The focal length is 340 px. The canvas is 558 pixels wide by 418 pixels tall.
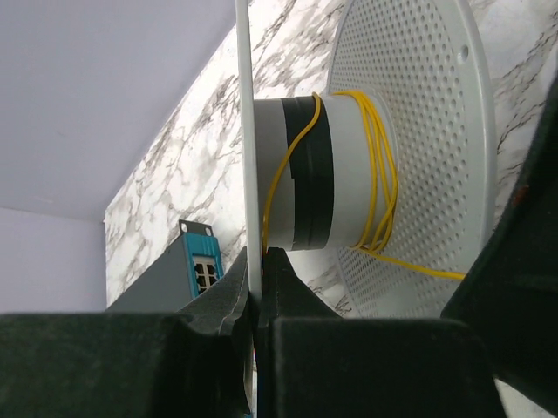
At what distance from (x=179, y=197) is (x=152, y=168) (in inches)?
5.03

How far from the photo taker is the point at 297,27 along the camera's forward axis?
0.365 m

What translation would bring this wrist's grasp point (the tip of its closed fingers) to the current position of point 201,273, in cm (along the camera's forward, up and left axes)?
(20.9, -4.4, 7.7)

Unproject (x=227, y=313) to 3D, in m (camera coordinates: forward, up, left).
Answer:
(0.079, -0.023, 0.012)

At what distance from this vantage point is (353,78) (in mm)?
173

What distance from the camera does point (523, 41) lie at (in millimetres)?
206

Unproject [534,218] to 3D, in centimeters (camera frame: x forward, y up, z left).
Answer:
(7.2, -0.1, -5.4)

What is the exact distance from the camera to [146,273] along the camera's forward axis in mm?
413

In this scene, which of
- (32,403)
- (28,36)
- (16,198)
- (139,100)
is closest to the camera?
(32,403)

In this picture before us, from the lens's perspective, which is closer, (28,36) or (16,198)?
(28,36)

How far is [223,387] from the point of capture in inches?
2.32

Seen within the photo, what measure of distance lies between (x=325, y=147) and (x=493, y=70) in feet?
0.491

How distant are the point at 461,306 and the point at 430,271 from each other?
0.084ft

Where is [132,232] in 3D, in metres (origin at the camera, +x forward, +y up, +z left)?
(0.585, -0.034, 0.257)

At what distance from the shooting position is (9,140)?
52.6 cm

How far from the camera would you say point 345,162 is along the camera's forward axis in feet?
0.476

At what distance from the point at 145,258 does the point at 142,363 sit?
538mm

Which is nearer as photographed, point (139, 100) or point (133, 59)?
point (133, 59)

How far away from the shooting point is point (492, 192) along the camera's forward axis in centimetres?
9.4

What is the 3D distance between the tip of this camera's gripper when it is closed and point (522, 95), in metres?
0.182

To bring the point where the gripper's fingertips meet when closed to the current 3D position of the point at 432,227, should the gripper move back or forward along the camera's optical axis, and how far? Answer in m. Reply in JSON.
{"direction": "back", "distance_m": 0.028}

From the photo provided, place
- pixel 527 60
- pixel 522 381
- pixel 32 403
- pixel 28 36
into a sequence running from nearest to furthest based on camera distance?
pixel 32 403 → pixel 522 381 → pixel 527 60 → pixel 28 36

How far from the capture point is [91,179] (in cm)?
64.4

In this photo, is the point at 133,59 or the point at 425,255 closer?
the point at 425,255

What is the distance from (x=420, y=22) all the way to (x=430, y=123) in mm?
37

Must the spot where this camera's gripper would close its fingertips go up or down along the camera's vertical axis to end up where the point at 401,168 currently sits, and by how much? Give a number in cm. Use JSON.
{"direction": "up", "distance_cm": 3.7}

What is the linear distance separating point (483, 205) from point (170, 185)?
475 mm
